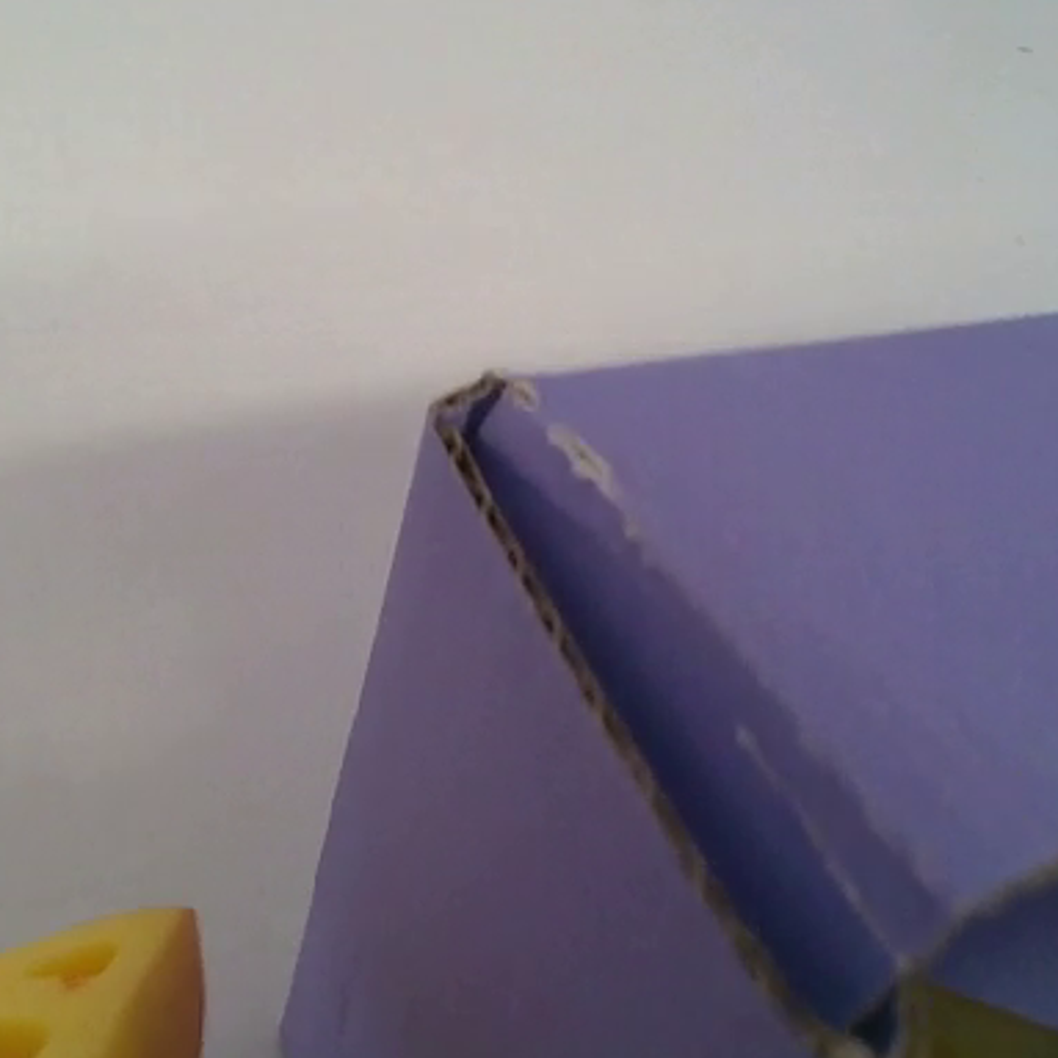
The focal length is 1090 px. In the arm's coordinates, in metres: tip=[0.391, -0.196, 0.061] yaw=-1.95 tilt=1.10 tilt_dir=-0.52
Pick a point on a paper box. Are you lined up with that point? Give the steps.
Paper box: at (515, 1001)
Going straight down, the gripper lands at: (415, 957)
Offset right in the image ≈ 0.001 m
Offset up in the image ≈ -0.008 m
Image right, in the arm's axes = (cos(yaw), sin(yaw)) = (cos(-1.95), sin(-1.95)) = (-0.370, -0.929)
Image up, in the arm's axes = (-sin(yaw), cos(yaw)) = (0.929, -0.370)
Move = offset right · image right + offset up · image up = 0.001 · (-0.370, -0.929) + (-0.008) · (0.929, -0.370) = (-0.008, 0.002) m
Goal = tip + move = (0.391, -0.196) + (-0.008, 0.002) = (0.383, -0.194) m
Length of the move = √((-0.008)² + 0.002²) = 0.008 m
Lined up (within 0.02 m)? 0.008 < 0.02, so yes
